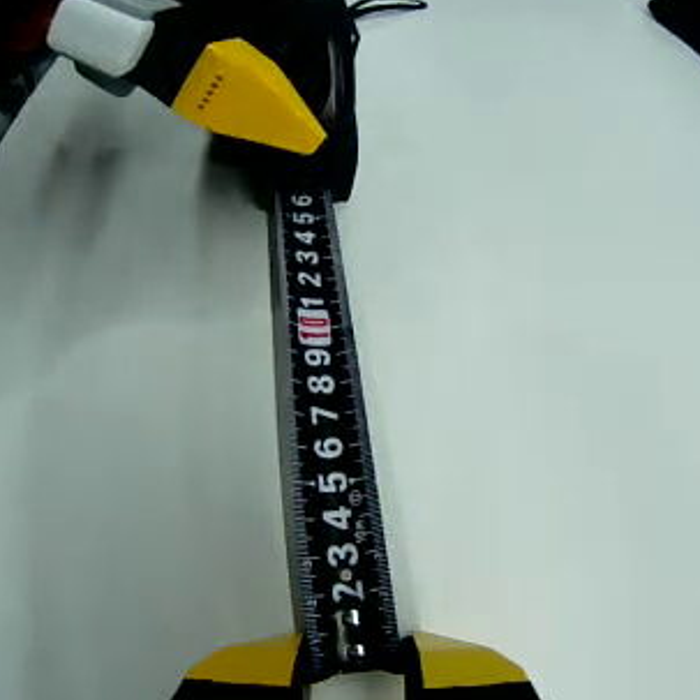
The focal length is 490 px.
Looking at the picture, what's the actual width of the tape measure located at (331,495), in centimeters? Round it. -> Probably around 2 cm.
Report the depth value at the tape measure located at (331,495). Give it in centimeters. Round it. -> That's 13 cm.
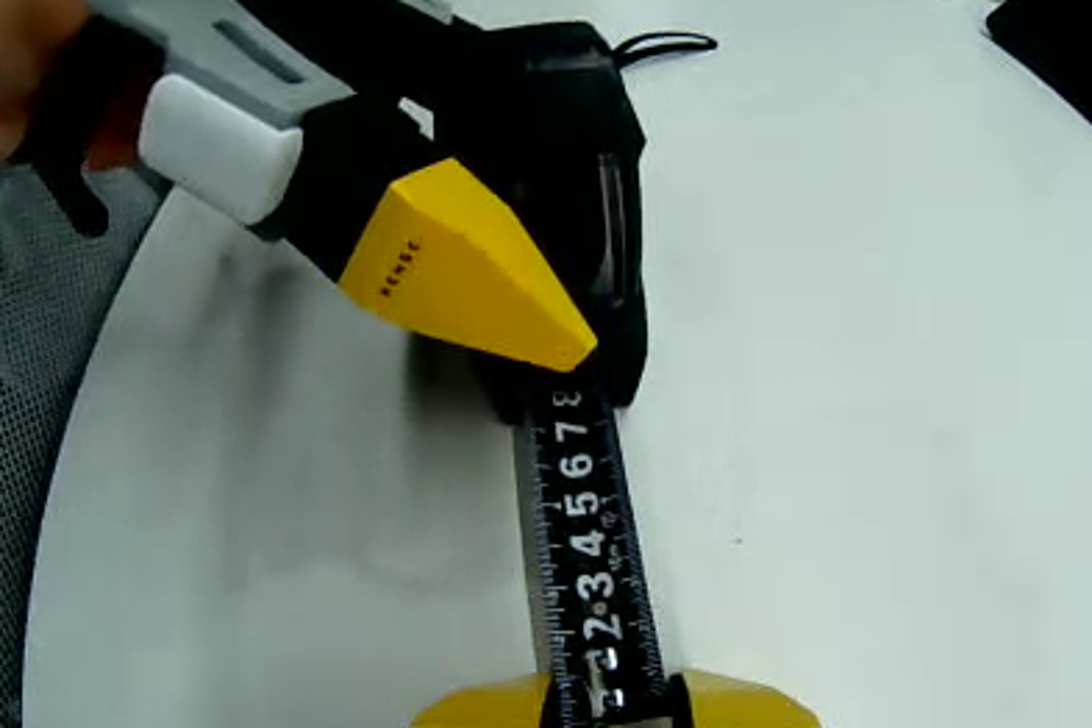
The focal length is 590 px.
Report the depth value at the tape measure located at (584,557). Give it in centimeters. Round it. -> That's 12 cm.
